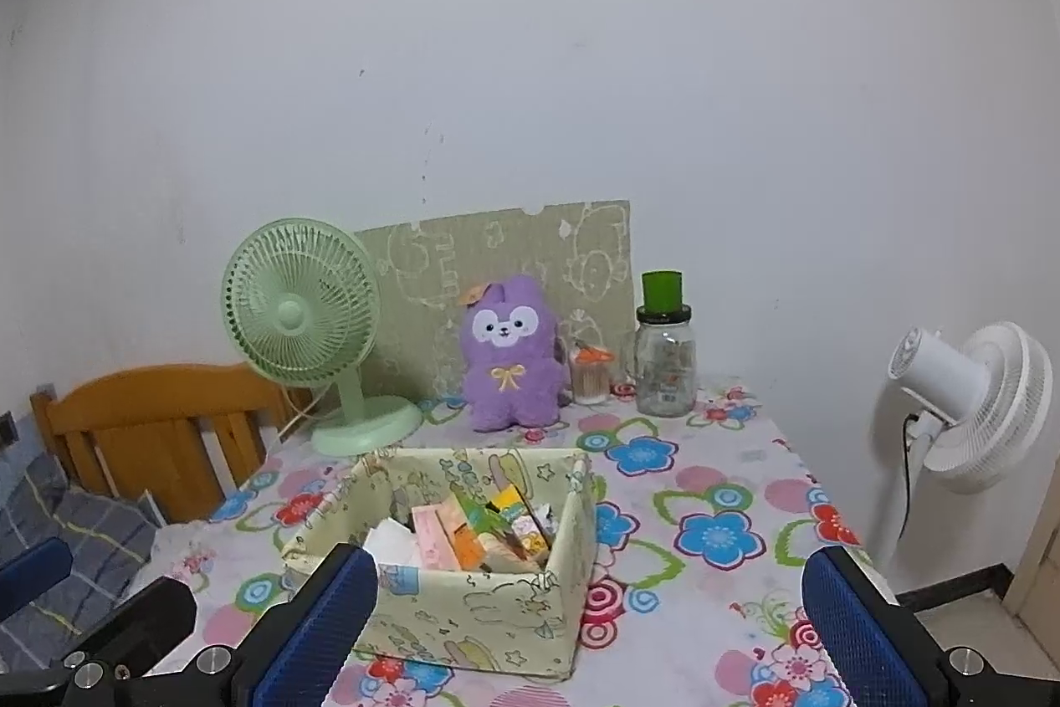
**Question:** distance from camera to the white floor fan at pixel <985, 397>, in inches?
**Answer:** Close to 23.8 inches.

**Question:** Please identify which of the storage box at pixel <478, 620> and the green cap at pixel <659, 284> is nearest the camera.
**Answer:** the storage box

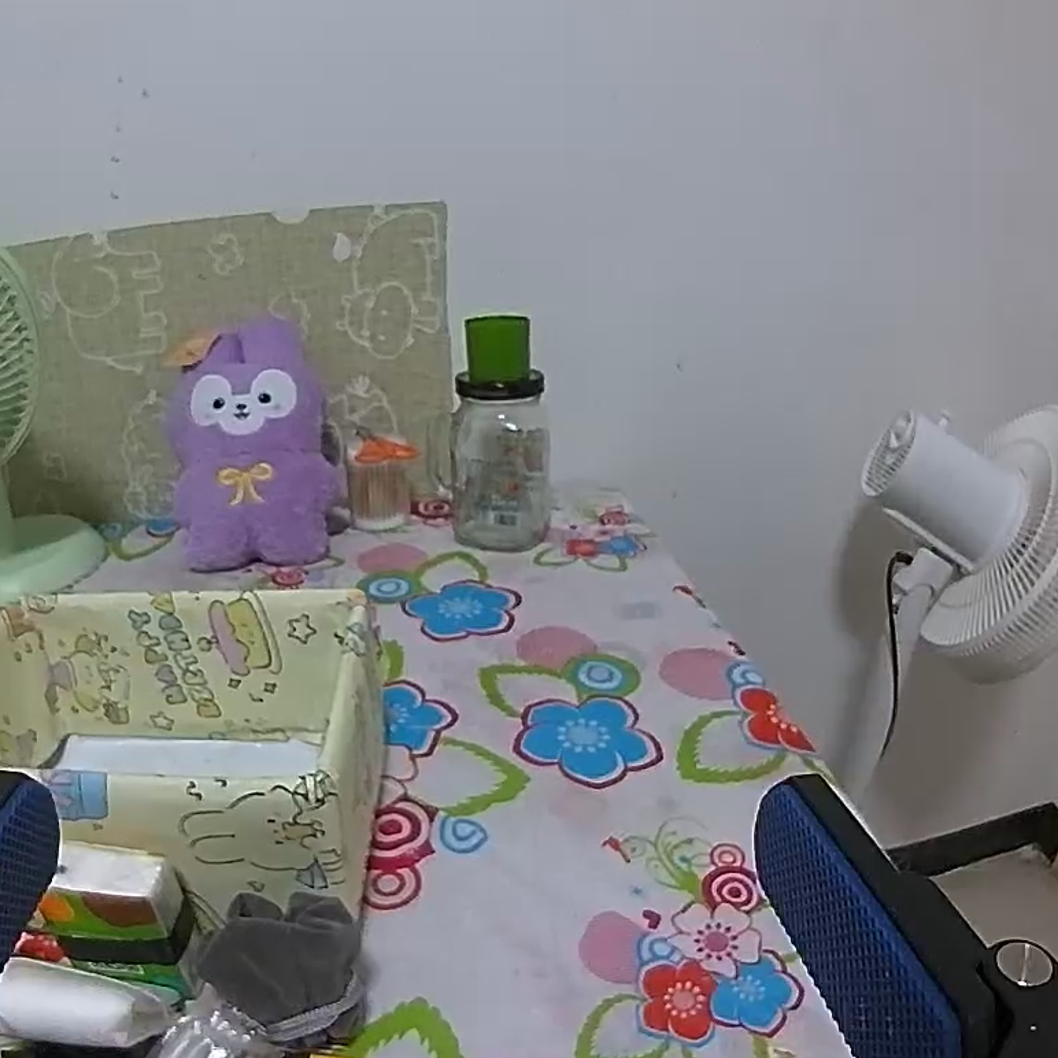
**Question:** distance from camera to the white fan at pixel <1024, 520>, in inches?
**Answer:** Close to 24.8 inches.

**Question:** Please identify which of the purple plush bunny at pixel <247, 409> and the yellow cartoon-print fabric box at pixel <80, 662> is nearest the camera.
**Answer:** the yellow cartoon-print fabric box

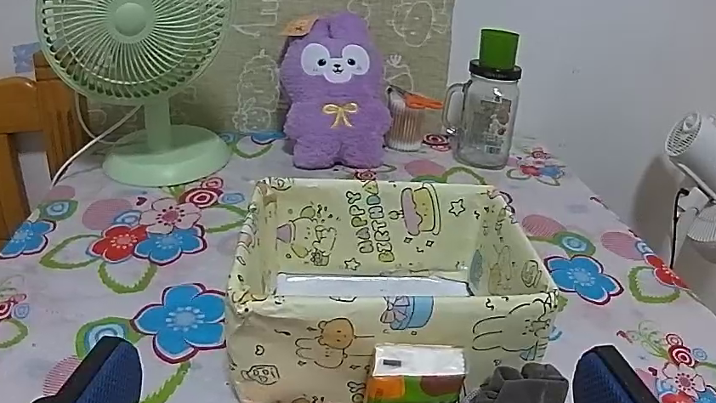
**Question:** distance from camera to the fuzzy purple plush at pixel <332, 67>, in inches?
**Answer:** Close to 26.2 inches.

